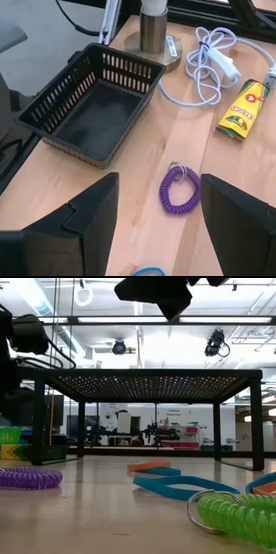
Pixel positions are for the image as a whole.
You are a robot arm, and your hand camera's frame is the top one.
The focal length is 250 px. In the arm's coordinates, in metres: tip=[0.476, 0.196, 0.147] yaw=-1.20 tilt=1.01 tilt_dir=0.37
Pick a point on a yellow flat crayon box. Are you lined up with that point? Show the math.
Yellow flat crayon box: pixel (240, 109)
Where the gripper would land if lowered vertically: (152, 259)
Offset right in the picture: about 0.118 m
Offset up in the picture: about 0.175 m
Picture right, in the arm's axes = (cos(yaw), sin(yaw)) = (cos(-1.20), sin(-1.20)) = (0.362, -0.932)
Picture up, in the arm's axes = (-sin(yaw), cos(yaw)) = (0.932, 0.362)
Move = offset right * picture right + offset up * picture up = 0.118 * (0.362, -0.932) + 0.175 * (0.932, 0.362) = (0.206, -0.047) m
Target = tip + move = (0.476, 0.196) + (0.206, -0.047) = (0.682, 0.149) m
Distance to move = sqrt(0.206^2 + (-0.047)^2) = 0.211 m
Lined up (within 0.02 m)? 0.211 >= 0.02, so no
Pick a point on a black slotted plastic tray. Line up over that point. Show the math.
Black slotted plastic tray: pixel (89, 103)
Where the gripper would land if lowered vertically: (152, 259)
Offset right in the picture: about -0.083 m
Offset up in the picture: about 0.198 m
Picture right, in the arm's axes = (cos(yaw), sin(yaw)) = (cos(-1.20), sin(-1.20)) = (0.362, -0.932)
Picture up, in the arm's axes = (-sin(yaw), cos(yaw)) = (0.932, 0.362)
Move = offset right * picture right + offset up * picture up = -0.083 * (0.362, -0.932) + 0.198 * (0.932, 0.362) = (0.154, 0.149) m
Target = tip + move = (0.476, 0.196) + (0.154, 0.149) = (0.630, 0.345) m
Distance to move = sqrt(0.154^2 + 0.149^2) = 0.214 m
Lined up before moving (within 0.02 m)? 0.214 >= 0.02, so no
